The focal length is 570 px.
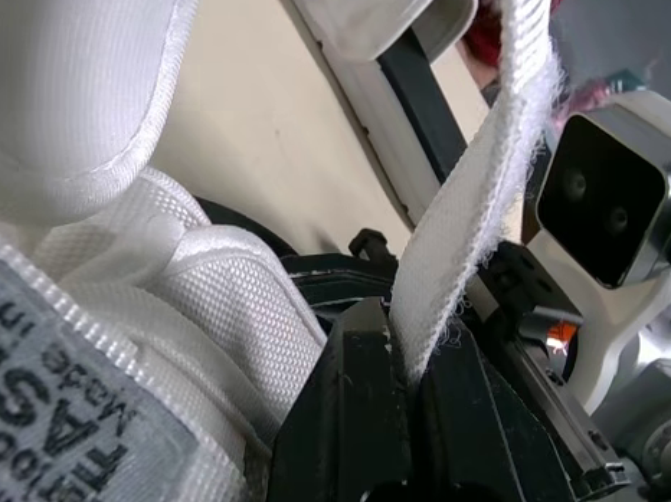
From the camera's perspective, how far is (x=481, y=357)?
71 millimetres

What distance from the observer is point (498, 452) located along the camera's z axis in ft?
0.194

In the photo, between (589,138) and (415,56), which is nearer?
(589,138)

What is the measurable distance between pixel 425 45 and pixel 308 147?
15.3 centimetres

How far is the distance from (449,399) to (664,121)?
0.127 meters

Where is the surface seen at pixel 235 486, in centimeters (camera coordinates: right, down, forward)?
(-1.1, 2.6, 6.1)

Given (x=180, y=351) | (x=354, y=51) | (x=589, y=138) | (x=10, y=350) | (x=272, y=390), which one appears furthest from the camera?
(x=354, y=51)

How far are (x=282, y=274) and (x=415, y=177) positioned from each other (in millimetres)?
213

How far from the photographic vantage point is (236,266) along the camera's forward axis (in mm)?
102

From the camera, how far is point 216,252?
0.100 meters

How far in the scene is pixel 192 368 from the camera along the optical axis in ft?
0.251

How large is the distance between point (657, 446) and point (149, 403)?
8.71 inches

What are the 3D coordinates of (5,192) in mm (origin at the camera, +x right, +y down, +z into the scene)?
(-41, -7, 71)

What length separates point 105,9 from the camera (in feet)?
0.215

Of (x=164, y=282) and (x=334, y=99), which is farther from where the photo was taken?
(x=334, y=99)

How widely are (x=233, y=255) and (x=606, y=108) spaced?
118 millimetres

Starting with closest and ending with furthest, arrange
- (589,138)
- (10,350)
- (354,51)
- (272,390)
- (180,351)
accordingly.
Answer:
(10,350) → (180,351) → (272,390) → (589,138) → (354,51)

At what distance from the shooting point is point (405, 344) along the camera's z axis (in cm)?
7.3

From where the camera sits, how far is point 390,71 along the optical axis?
1.009 ft

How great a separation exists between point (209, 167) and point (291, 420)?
151mm

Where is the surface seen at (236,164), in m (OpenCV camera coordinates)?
(-0.037, -0.032, 0.217)

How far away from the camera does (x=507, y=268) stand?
6.53 inches
